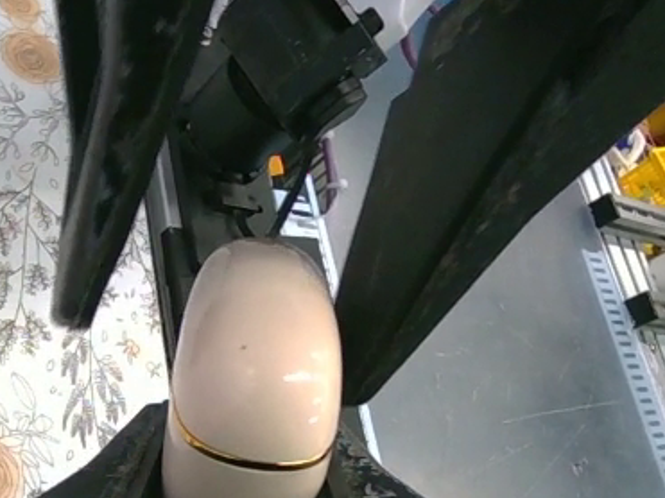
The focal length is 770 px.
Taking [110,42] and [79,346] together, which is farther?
[79,346]

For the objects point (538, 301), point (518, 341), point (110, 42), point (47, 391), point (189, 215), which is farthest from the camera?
point (538, 301)

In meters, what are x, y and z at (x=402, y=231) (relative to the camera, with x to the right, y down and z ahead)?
(0.011, -0.002, 0.123)

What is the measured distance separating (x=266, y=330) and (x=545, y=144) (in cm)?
4.4

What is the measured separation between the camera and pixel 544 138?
4.16 inches

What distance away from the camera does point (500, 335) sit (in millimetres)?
635

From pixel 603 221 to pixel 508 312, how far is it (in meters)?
0.227

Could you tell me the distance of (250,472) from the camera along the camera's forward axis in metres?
0.093

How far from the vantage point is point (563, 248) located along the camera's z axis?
30.07 inches

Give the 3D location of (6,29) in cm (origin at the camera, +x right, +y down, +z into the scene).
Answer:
(-19.8, -13.3, 46.2)

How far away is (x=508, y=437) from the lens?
582 mm

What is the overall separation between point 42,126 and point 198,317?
1.263 ft

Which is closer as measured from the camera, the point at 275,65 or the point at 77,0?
the point at 77,0

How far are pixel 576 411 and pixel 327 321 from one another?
1.969 ft

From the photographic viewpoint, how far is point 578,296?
2.431 ft

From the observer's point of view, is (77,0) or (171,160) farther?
(171,160)

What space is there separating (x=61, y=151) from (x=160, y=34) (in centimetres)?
38.3

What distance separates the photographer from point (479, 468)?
0.546 metres

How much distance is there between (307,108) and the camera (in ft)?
1.408

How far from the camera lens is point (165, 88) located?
0.307 feet

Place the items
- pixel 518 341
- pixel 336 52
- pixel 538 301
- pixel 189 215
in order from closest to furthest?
pixel 336 52 → pixel 189 215 → pixel 518 341 → pixel 538 301

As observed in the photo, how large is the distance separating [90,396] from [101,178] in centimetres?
31.5

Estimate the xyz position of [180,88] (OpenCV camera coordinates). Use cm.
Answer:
(-1.9, -1.9, 9.5)
